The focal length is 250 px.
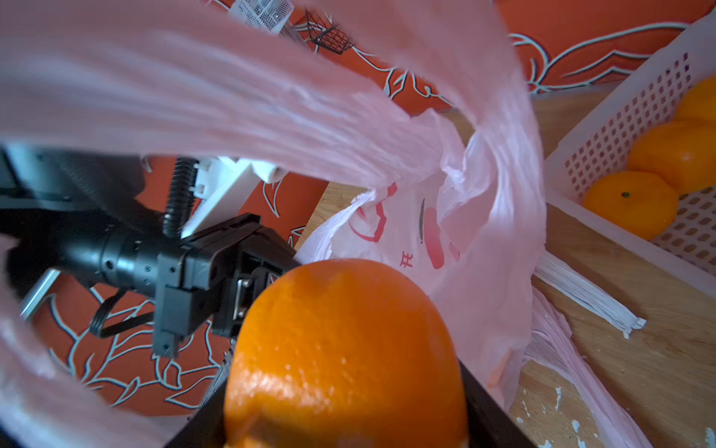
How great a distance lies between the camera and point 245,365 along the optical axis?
0.203ft

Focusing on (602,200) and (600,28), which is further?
(600,28)

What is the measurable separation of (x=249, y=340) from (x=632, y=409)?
1.272 ft

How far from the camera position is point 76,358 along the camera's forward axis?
1.709 feet

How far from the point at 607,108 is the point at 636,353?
25.4cm

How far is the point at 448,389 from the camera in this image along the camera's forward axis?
2.47 inches

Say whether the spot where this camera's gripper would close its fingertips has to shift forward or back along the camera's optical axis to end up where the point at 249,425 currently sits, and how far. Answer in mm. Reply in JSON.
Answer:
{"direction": "back", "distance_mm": 37}

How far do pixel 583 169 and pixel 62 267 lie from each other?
51.5 centimetres

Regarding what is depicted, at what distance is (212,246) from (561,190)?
388 millimetres

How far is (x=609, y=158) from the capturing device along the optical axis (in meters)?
0.32

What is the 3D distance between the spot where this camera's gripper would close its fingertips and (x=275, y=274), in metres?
0.10

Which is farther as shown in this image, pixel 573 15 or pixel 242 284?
pixel 573 15

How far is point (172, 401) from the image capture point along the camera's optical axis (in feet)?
2.13

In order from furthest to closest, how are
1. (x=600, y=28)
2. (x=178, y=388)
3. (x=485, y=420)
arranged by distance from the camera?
(x=178, y=388), (x=600, y=28), (x=485, y=420)

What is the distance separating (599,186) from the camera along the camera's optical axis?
1.001ft

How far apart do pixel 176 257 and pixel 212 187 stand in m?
0.04

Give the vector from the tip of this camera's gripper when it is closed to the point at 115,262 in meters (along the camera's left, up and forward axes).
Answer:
(0.149, 0.025, 0.062)

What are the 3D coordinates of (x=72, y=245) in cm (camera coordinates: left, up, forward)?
(18.1, -1.7, 16.3)

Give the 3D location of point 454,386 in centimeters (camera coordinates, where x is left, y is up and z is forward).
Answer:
(-2.7, -4.1, 6.5)

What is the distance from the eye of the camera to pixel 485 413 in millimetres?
64

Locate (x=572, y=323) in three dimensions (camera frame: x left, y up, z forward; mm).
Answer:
(-271, -120, 305)

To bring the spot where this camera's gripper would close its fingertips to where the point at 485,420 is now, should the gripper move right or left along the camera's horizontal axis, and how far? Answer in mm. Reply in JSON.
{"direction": "right", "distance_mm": 33}

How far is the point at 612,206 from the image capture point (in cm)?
28.8

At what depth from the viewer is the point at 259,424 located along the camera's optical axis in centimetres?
5.7

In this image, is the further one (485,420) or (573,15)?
(573,15)

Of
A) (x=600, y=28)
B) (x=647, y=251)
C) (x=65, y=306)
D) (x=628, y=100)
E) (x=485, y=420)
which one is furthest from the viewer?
(x=65, y=306)

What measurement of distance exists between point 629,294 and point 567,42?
0.38 meters
